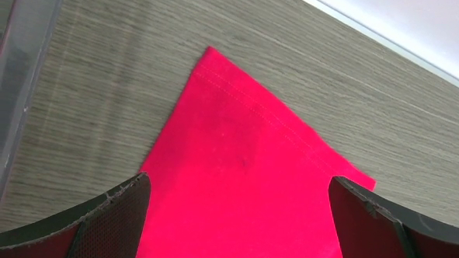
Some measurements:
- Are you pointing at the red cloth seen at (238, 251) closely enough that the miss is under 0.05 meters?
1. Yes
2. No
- 2
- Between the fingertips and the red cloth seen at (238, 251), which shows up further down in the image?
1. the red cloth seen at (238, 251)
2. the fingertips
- 1
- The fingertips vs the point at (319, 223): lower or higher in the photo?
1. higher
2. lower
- 1
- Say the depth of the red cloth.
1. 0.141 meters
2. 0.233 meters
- 2
